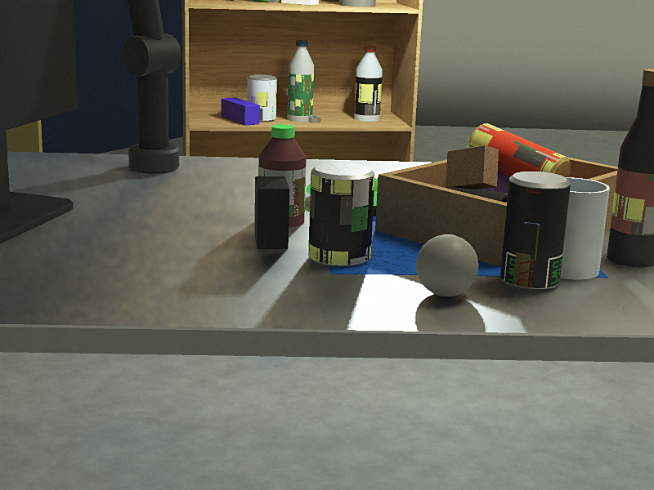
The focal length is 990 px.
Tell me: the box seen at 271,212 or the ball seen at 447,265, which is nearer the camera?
ball
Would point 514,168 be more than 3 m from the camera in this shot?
No
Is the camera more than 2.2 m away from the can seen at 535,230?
No
